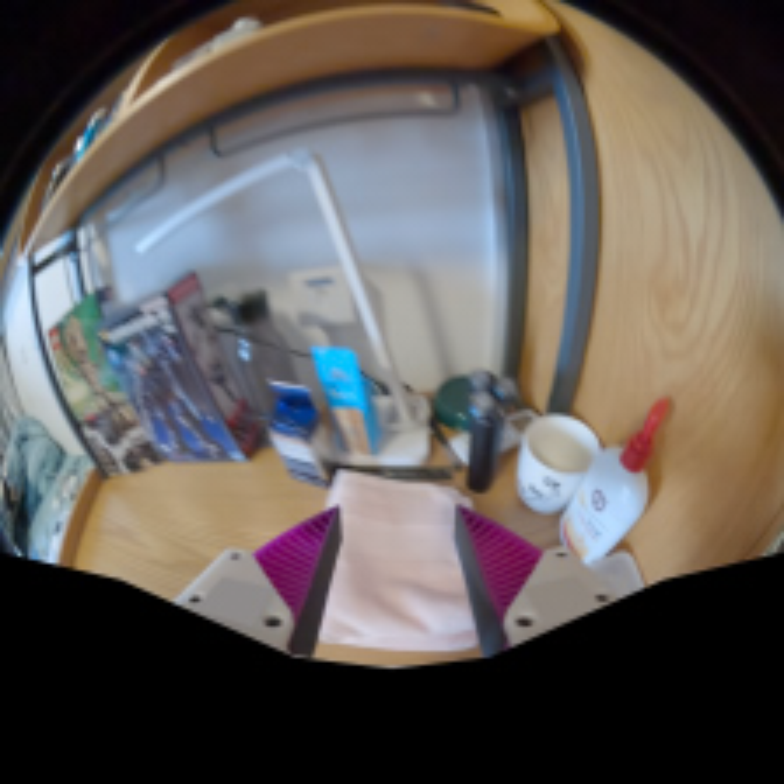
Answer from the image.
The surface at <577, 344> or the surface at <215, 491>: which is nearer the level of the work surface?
It's the surface at <215, 491>.
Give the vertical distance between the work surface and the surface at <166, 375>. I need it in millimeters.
Its height is 189 mm.
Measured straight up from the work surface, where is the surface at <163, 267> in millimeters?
Its height is 330 mm.
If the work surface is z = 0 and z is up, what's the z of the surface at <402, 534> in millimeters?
Its height is 24 mm.
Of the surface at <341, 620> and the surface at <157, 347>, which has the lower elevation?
It's the surface at <341, 620>.
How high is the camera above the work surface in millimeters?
It's 337 mm up.
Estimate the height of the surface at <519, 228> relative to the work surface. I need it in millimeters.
It's 291 mm up.
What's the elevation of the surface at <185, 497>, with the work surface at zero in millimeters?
It's 0 mm up.
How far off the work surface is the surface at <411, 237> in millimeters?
Its height is 274 mm.
